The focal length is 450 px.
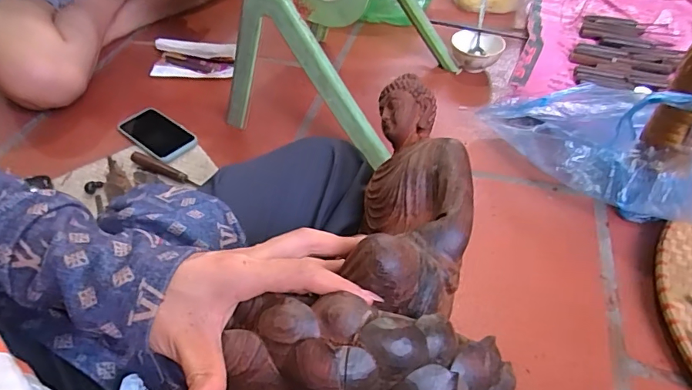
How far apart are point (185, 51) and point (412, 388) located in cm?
95.0

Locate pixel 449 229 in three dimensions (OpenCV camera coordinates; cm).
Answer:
(7.8, 2.6, 33.8)

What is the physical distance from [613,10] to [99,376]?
1211 mm

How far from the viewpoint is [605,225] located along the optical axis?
66.3 centimetres

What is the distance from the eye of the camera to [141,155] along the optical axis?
767mm

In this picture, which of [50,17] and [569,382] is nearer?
[569,382]

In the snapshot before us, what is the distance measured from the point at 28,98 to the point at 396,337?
834mm

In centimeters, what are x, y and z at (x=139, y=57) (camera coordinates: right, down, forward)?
(-46.7, -31.0, 101.9)

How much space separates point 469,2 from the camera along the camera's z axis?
109.4 cm

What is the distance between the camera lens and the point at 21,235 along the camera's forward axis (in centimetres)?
26.8

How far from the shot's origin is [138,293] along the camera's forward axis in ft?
0.794

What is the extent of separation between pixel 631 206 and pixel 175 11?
40.90 inches

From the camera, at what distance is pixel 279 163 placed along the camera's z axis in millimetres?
484

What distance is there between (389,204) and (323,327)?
16.4 centimetres

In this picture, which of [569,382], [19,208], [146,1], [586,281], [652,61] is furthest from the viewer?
[146,1]

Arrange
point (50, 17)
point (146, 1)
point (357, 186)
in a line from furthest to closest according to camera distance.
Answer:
1. point (146, 1)
2. point (50, 17)
3. point (357, 186)

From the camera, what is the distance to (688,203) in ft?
1.895

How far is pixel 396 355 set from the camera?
0.233 meters

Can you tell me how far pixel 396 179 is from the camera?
0.385m

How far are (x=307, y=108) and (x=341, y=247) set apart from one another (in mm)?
599

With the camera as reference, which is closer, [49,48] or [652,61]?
[49,48]

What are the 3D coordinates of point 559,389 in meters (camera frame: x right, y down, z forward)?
(0.244, 0.222, 0.515)

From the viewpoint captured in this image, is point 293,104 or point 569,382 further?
point 293,104
